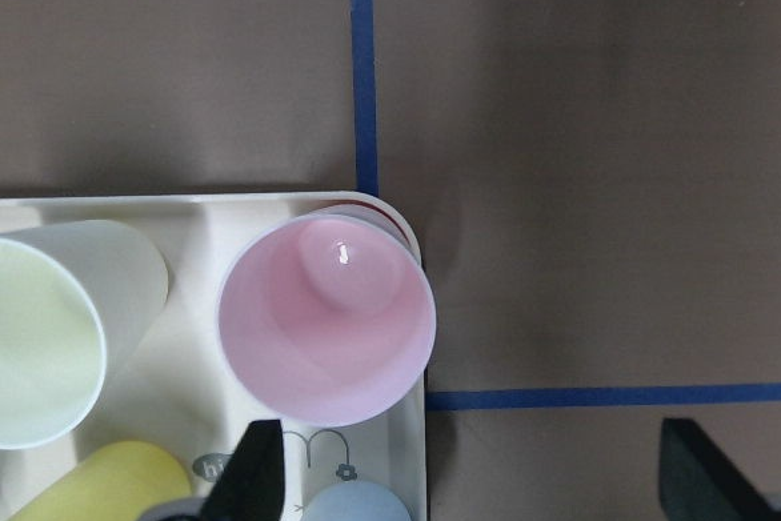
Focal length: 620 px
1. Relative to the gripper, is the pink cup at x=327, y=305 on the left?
Yes
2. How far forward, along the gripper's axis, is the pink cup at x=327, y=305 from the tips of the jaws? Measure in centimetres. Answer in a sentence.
The axial distance from the jaws to the pink cup at x=327, y=305 is 13.7cm.
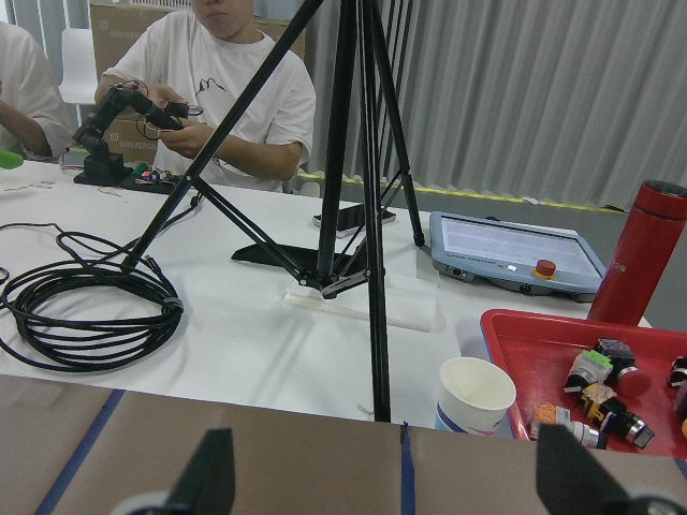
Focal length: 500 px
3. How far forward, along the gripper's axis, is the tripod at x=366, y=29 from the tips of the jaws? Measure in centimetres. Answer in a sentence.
The axial distance from the jaws to the tripod at x=366, y=29 is 36.0cm.
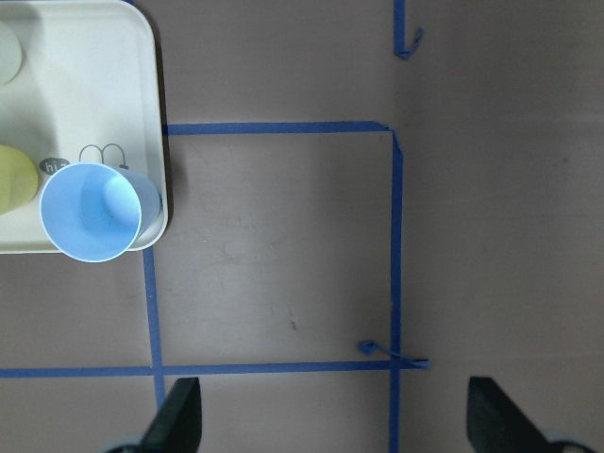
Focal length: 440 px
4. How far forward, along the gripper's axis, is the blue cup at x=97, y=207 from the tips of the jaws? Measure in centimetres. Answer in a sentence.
The axial distance from the jaws to the blue cup at x=97, y=207 is 24.5cm.
